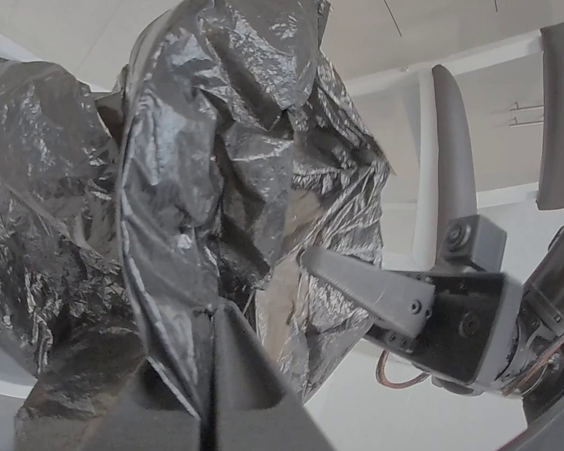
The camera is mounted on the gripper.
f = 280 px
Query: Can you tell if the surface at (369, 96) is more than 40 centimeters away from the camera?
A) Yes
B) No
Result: A)
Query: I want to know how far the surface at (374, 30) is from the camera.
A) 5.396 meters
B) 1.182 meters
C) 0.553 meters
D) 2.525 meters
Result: C)
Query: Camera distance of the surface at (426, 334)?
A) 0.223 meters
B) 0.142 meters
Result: B)
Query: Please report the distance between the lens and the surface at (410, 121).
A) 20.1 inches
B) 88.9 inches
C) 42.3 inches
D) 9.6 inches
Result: A)
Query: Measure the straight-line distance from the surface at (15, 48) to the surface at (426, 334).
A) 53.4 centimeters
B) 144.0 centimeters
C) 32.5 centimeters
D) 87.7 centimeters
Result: A)
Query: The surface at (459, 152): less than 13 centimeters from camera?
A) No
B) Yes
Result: A)
